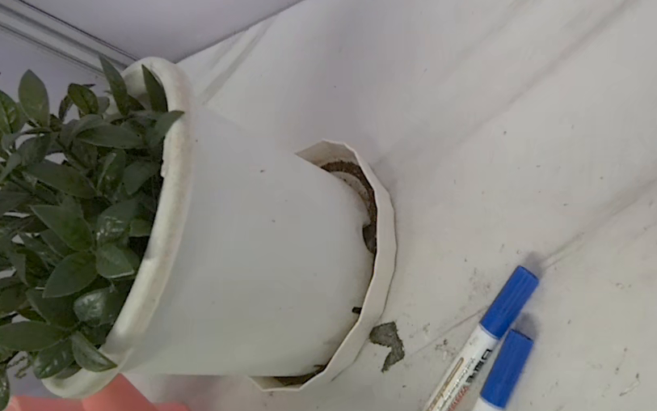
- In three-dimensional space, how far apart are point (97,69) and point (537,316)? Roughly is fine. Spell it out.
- Twenty-eight inches
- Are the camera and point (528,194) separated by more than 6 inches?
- Yep
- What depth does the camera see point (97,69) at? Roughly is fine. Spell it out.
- Thirty-two inches
